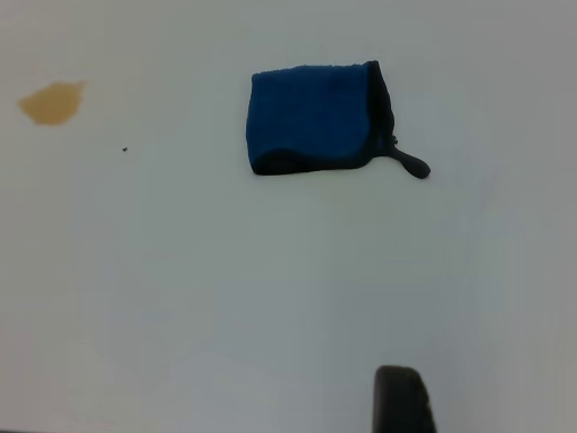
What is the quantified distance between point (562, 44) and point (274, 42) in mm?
266

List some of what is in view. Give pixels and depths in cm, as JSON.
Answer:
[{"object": "stain", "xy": [53, 101], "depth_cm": 63.4}, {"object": "rag", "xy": [314, 119], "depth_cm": 59.3}]

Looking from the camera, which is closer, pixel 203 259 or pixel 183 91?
pixel 203 259

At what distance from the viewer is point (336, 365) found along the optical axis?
491mm

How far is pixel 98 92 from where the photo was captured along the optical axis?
0.638m

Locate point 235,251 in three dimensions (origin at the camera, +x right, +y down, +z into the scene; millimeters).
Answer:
(-42, 27, 544)

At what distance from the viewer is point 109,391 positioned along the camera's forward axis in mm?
489

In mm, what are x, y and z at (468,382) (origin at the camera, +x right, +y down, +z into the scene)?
(125, 116, 482)

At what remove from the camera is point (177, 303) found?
0.522m

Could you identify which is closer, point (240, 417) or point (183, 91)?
point (240, 417)

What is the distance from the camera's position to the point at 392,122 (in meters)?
0.600

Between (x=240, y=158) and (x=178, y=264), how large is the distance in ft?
0.367

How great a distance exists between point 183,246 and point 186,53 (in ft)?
0.691

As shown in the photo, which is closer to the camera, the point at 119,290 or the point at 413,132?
the point at 119,290

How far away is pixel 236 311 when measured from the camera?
20.34 inches

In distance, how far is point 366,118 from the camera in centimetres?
59.2

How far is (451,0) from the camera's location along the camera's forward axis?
0.684m

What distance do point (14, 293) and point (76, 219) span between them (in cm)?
7.6
